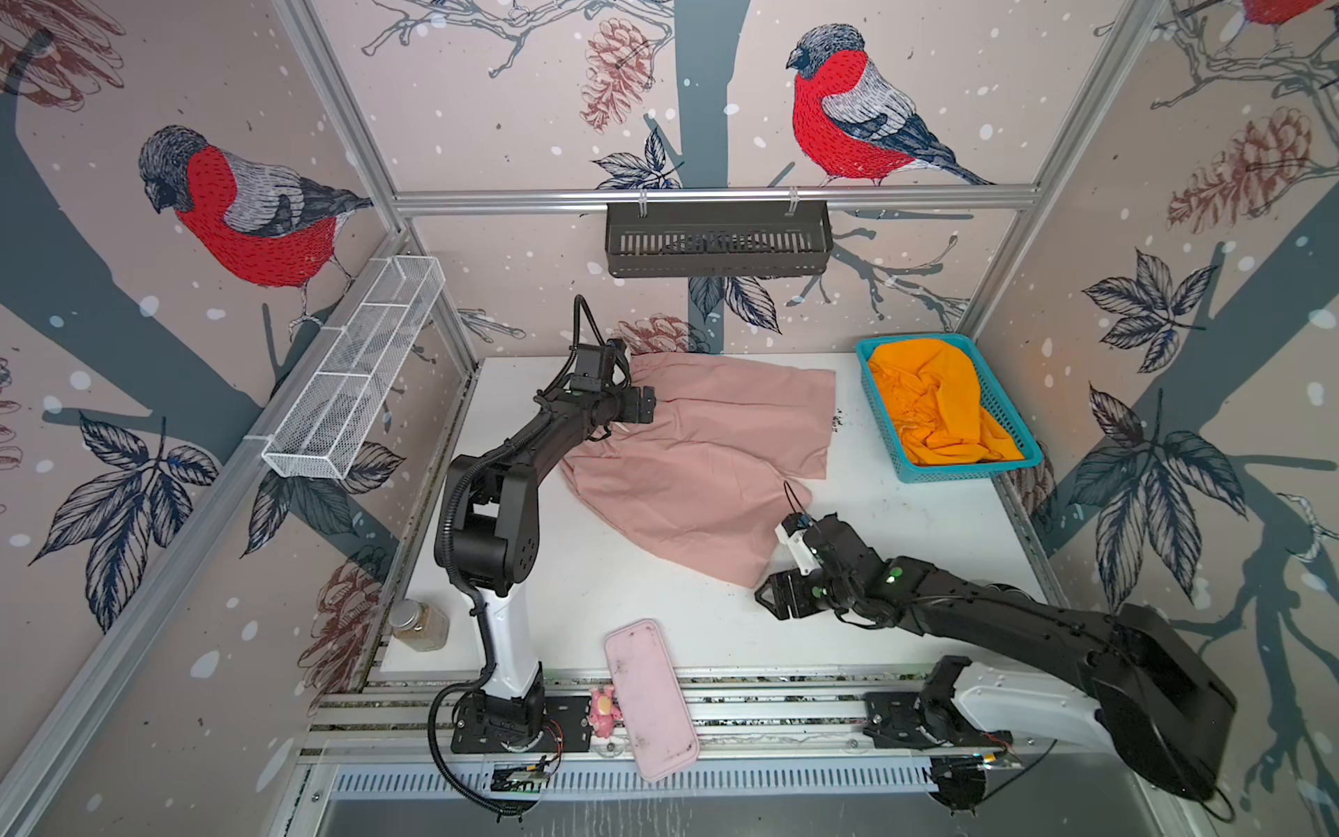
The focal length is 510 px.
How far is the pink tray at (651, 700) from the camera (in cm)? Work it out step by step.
True size ≈ 9.6 cm
Edge pixels: (619, 709), (683, 691)
Apparent size = √((683 − 619)² + (709 − 691)²) = 66 px
Depth = focal length × true size ÷ apparent size = 510 × 9.6 ÷ 66 = 74.2 cm
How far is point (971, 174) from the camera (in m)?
0.936
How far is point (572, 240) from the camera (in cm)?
102.3
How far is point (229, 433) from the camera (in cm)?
64.1
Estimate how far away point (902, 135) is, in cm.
88.2
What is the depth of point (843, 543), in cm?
65.4
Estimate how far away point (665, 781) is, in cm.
70.4
